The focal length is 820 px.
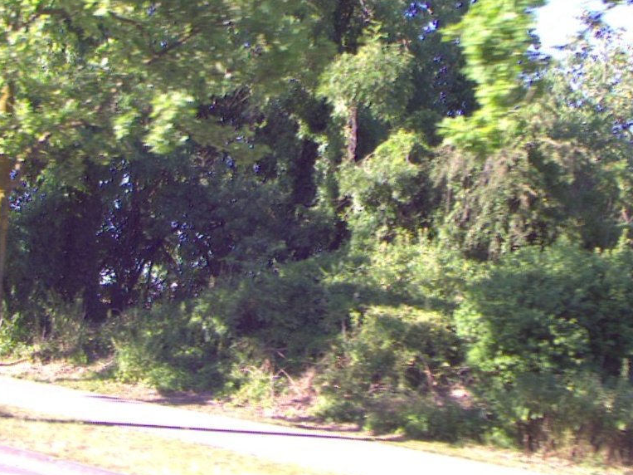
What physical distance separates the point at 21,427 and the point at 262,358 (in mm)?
6756

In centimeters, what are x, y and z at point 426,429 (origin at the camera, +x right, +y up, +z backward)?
(182, -309, -1381)

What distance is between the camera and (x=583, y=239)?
1963 centimetres

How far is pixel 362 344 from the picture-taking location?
51.3ft

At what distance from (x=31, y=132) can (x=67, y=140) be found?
187 cm

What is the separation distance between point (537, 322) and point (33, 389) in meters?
9.22

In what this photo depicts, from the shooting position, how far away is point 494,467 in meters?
11.9

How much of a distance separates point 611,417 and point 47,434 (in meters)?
8.20

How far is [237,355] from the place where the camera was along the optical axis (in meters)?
16.8

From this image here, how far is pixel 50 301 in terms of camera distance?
1904cm

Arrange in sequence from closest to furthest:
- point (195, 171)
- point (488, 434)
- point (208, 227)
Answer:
point (488, 434)
point (208, 227)
point (195, 171)

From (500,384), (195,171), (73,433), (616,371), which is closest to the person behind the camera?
(73,433)

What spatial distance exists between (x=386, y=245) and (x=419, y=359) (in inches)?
219

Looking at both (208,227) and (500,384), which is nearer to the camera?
(500,384)

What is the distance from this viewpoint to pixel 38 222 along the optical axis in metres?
20.4

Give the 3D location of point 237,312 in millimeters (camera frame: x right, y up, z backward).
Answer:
(-1661, -1499, -17117)

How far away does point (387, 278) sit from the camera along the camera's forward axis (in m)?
18.5

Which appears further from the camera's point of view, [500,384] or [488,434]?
[500,384]

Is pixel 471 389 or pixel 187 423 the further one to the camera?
pixel 471 389

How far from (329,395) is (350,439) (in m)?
2.17

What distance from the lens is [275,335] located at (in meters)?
17.1

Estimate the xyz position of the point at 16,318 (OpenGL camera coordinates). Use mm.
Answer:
(-7014, -1769, -18372)

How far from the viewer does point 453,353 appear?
16286 mm
